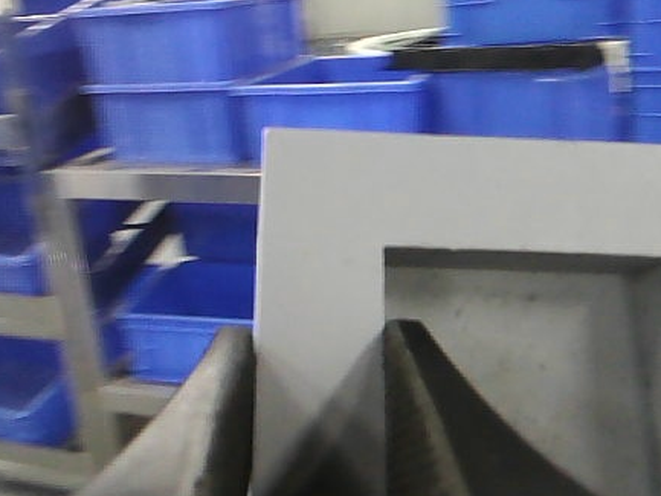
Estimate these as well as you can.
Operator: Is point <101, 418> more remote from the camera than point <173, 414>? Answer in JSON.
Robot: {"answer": true}
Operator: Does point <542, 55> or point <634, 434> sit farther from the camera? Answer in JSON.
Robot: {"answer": "point <542, 55>"}
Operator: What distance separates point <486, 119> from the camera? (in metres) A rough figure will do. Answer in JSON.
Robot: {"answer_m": 1.4}
